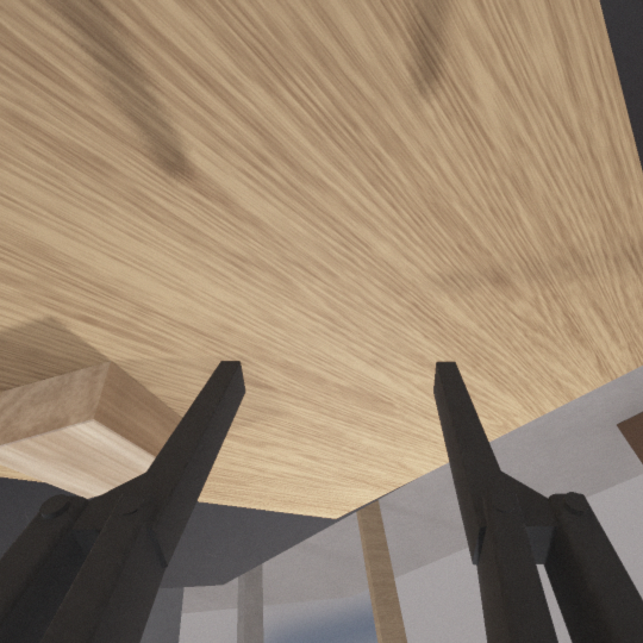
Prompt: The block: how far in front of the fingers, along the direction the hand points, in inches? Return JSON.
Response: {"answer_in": 0.5}

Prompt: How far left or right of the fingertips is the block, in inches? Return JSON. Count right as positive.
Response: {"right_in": -4.3}

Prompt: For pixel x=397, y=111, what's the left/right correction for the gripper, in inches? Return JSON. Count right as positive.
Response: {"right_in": 0.8}

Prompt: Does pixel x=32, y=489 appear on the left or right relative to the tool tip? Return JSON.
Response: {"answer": "left"}

